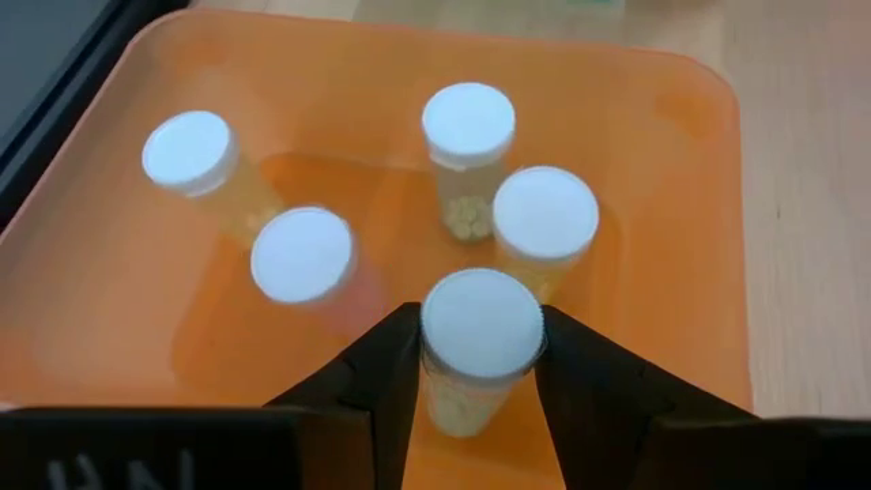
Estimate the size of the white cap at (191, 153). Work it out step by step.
Physical size ≈ 2.5 cm
Endpoints: (160, 185), (223, 121)
Size in pixels = √((223 - 160)² + (185 - 121)²) = 90 px
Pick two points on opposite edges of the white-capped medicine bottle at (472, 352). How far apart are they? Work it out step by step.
Physical size ≈ 2.4 cm
Endpoints: (422, 354), (540, 350)
Size in pixels = √((540 - 422)² + (354 - 350)²) = 118 px
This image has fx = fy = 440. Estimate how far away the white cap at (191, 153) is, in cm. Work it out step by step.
Depth = focal length × physical size / size in pixels = 440 × 2.5 / 90 = 12.2 cm
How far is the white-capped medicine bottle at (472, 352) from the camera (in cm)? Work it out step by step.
Depth = focal length × physical size / size in pixels = 440 × 2.4 / 118 = 8.9 cm
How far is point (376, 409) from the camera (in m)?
0.063
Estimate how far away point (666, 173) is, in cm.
14.2
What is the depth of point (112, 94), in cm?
13.3
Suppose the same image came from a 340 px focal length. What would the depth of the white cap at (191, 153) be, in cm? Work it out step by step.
Depth = focal length × physical size / size in pixels = 340 × 2.5 / 90 = 9.4 cm
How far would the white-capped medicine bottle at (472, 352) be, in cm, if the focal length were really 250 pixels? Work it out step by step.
Depth = focal length × physical size / size in pixels = 250 × 2.4 / 118 = 5.1 cm
